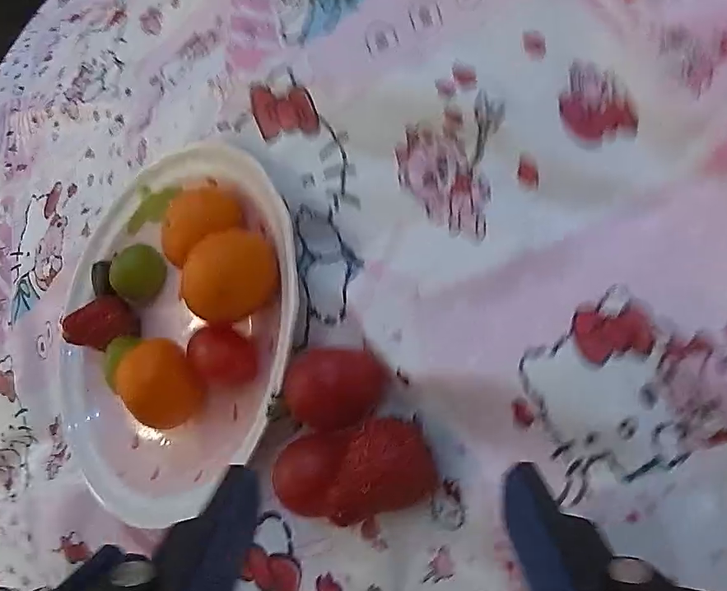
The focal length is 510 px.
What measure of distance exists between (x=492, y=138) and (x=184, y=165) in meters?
0.170

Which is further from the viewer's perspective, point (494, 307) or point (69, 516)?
point (69, 516)

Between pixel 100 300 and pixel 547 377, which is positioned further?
pixel 100 300

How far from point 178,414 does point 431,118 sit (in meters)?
0.171

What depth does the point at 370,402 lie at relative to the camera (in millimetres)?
171

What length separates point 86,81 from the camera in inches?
16.00

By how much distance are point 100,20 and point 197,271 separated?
445 millimetres

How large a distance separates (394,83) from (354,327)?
0.328 ft

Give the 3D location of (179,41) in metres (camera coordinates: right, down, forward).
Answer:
(-0.137, -0.192, 0.328)

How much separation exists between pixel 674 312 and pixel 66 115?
1.643 feet

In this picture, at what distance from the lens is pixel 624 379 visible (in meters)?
0.123

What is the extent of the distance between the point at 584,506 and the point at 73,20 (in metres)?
0.731

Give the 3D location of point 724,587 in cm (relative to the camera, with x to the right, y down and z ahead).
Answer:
(9.7, 7.5, 9.3)

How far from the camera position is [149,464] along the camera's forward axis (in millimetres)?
246

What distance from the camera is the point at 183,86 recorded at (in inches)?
11.73

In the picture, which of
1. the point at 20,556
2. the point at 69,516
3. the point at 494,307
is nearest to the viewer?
the point at 494,307

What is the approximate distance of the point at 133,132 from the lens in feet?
1.049

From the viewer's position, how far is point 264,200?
0.219 metres

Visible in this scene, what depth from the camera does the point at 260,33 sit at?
0.835 feet

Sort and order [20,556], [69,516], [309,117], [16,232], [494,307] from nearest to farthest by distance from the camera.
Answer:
[494,307] → [309,117] → [69,516] → [20,556] → [16,232]

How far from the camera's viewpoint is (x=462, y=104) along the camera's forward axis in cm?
17.7

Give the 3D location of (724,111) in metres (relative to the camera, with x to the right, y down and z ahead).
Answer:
(0.111, -0.061, 0.122)

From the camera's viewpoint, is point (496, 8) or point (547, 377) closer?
point (547, 377)
